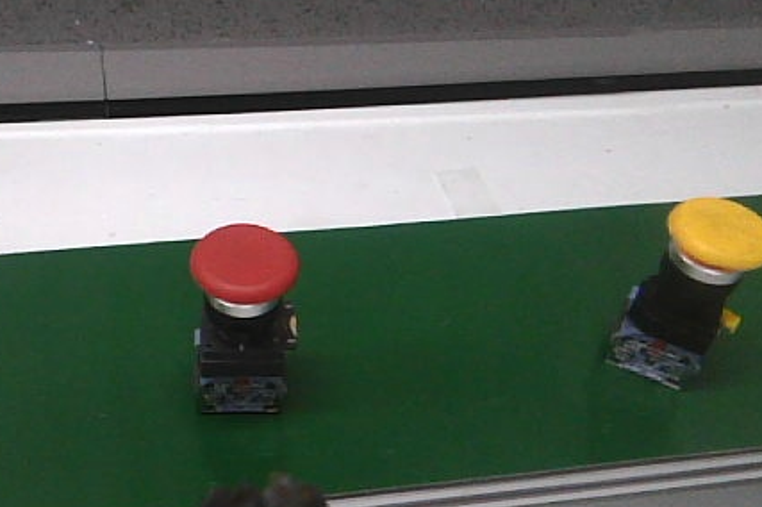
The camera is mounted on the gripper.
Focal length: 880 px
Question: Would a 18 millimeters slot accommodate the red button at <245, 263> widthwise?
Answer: No

